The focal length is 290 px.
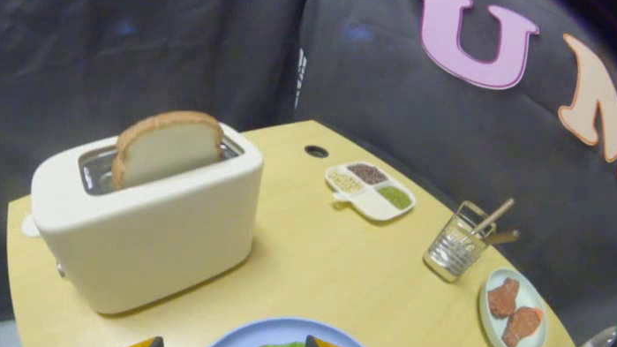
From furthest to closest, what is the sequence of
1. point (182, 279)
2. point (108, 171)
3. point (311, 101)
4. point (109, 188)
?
point (311, 101) → point (182, 279) → point (108, 171) → point (109, 188)

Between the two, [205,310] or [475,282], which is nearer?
[205,310]

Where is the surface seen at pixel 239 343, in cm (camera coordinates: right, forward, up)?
(-6.1, 23.0, -18.9)

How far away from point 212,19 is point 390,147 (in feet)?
2.000

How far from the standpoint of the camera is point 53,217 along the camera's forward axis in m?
0.138

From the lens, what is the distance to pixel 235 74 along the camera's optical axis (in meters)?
0.769

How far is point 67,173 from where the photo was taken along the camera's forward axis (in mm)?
179

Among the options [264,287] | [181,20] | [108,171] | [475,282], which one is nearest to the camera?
[108,171]

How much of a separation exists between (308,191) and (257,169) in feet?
0.932

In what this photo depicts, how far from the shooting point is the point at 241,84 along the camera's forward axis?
2.619 feet

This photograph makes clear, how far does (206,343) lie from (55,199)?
0.728ft

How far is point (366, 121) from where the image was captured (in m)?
0.802

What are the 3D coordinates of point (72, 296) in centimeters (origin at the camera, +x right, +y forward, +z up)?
(-27.3, 22.5, -15.3)

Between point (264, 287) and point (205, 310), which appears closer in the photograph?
point (205, 310)

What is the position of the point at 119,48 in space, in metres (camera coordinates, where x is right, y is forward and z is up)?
(-0.401, 0.515, 0.372)

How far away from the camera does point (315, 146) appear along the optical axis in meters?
0.701

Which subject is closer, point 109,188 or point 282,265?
point 109,188

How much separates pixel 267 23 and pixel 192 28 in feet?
0.722

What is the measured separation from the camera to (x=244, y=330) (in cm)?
23.8

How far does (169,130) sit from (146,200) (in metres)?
0.061

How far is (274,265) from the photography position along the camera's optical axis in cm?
36.5

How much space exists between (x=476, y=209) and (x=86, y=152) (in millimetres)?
548

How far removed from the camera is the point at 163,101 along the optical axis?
670 mm
